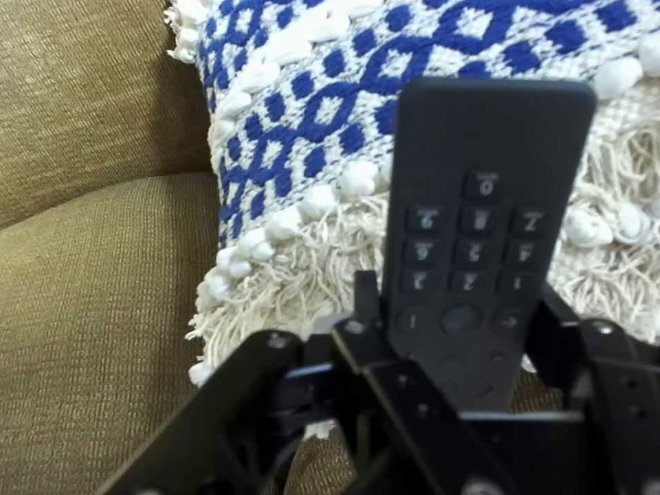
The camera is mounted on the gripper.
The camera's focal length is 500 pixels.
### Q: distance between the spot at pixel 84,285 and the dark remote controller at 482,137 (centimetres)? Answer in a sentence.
The estimated distance from the dark remote controller at 482,137 to the spot at pixel 84,285 is 43.4 centimeters.

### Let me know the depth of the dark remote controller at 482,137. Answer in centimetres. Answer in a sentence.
From the lens, the dark remote controller at 482,137 is about 11.7 centimeters away.

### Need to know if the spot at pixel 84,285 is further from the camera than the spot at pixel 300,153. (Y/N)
Y

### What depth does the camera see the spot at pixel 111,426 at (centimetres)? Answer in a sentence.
The depth of the spot at pixel 111,426 is 38.8 centimeters.

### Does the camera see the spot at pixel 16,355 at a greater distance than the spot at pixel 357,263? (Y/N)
Y

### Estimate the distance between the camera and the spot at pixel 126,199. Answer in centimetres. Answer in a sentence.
The scene depth at the spot at pixel 126,199 is 55.3 centimeters.

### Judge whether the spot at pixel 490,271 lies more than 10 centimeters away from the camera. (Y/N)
Y

